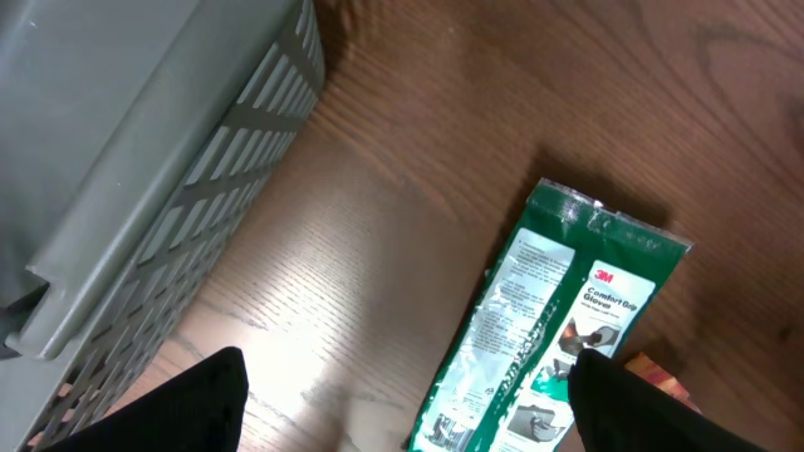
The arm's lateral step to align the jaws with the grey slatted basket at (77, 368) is 141 mm to the left.
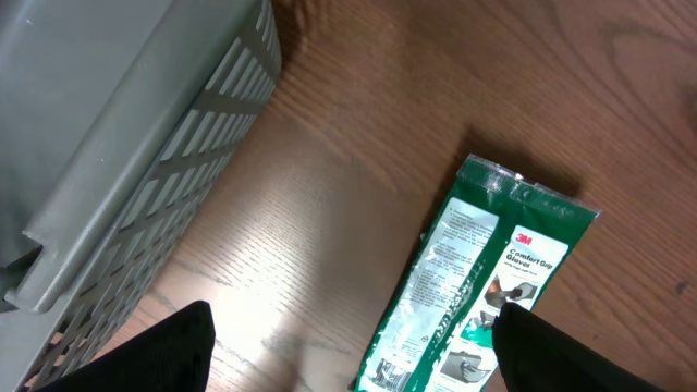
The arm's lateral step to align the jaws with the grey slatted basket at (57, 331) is 147 mm to the left.
